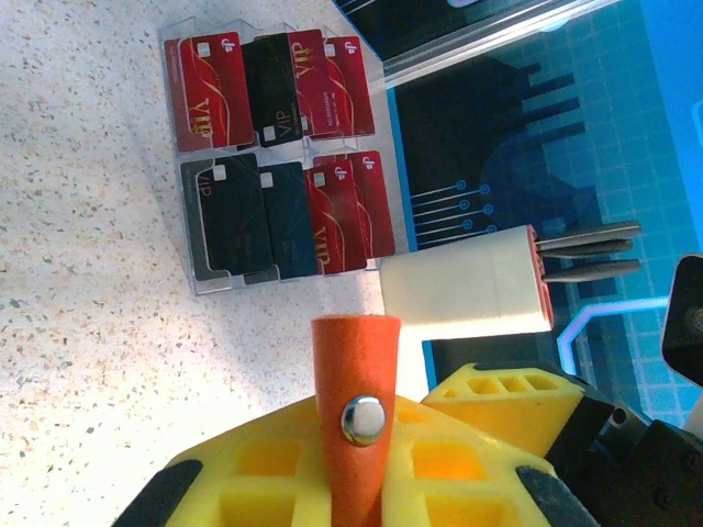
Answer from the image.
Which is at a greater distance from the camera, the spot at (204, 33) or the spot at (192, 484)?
The spot at (204, 33).
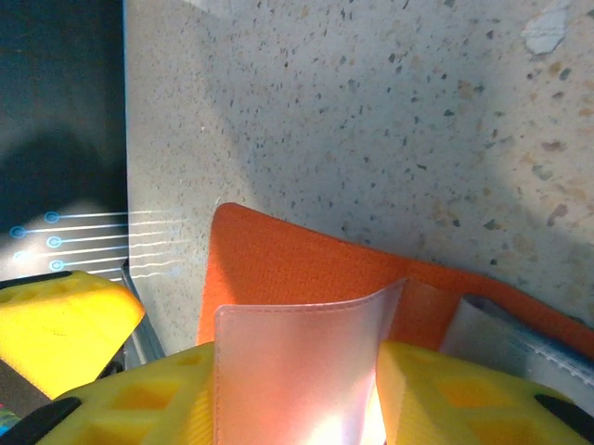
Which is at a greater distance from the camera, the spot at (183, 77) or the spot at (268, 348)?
The spot at (183, 77).
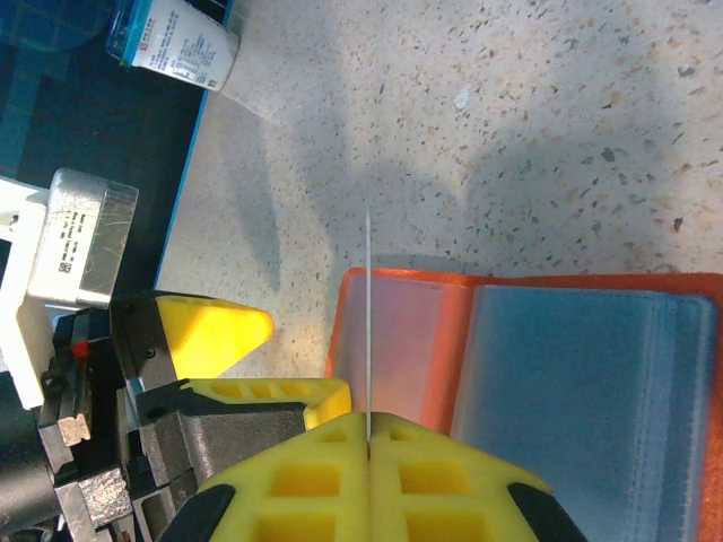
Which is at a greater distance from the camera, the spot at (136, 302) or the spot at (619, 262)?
The spot at (136, 302).
